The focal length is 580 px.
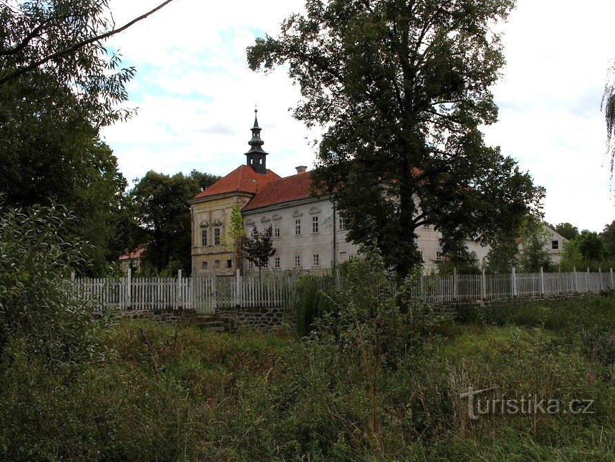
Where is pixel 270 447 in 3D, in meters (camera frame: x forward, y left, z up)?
(5.77, 0.36, -2.14)

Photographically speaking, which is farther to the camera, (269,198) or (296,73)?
(269,198)

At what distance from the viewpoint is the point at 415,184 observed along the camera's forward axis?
21.2 m

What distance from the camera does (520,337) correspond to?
8454mm

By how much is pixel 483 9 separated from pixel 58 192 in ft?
61.4

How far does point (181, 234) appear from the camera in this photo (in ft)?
197

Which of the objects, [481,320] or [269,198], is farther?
[269,198]

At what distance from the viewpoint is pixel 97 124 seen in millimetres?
8687

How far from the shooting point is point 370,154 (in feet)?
68.1

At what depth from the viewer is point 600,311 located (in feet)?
64.4

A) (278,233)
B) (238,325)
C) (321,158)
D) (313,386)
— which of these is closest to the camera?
(313,386)

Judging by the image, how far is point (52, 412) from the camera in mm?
5208

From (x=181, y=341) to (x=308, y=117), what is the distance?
470 inches

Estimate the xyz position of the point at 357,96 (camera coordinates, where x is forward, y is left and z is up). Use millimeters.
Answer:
(20727, -1780, 4745)

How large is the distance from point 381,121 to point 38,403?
16776 millimetres

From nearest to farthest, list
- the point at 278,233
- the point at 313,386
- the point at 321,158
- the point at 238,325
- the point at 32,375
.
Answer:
the point at 32,375 < the point at 313,386 < the point at 238,325 < the point at 321,158 < the point at 278,233

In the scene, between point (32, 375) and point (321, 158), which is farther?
point (321, 158)

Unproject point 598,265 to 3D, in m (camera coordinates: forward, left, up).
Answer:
(33.48, -16.64, -1.95)

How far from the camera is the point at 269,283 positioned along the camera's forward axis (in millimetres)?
19800

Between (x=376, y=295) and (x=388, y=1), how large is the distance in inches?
632

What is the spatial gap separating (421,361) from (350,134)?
14455 millimetres

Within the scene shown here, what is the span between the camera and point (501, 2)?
21207 millimetres

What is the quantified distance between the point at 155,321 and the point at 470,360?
1172 cm
